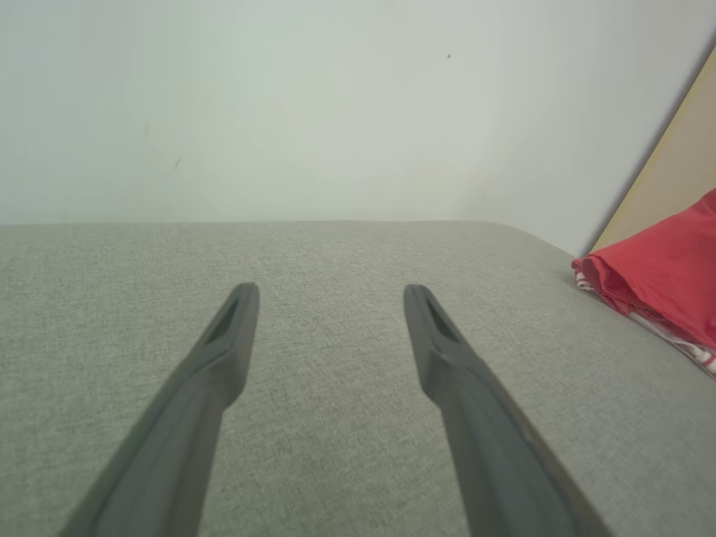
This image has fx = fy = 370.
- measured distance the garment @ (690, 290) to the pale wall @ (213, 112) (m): 0.526
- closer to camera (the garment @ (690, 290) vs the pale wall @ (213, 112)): garment
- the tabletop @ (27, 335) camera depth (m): 0.144
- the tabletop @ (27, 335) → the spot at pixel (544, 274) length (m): 0.421
